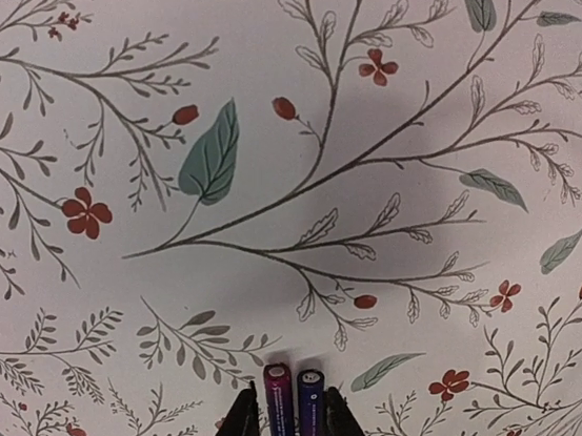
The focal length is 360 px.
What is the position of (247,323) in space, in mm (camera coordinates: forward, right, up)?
(123, -15, -37)

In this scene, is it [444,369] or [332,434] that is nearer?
[332,434]

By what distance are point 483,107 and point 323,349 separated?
0.105 meters

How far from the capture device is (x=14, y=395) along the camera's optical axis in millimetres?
127

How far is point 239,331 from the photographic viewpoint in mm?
124

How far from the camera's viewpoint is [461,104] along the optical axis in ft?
0.360

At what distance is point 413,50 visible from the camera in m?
0.105

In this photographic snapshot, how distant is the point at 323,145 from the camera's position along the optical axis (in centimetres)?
11.1

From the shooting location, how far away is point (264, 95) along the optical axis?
106 mm

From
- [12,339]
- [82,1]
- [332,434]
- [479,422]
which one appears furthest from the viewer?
[479,422]

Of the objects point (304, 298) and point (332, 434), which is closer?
point (332, 434)

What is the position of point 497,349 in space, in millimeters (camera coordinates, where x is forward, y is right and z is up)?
(134, 92, -58)

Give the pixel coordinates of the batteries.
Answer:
[309, 415]

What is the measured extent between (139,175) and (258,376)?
8.6 centimetres

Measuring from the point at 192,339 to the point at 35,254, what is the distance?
0.227 ft

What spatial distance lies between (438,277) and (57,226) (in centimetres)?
14.0

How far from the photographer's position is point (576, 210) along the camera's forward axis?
0.401 ft

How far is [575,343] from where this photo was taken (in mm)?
139
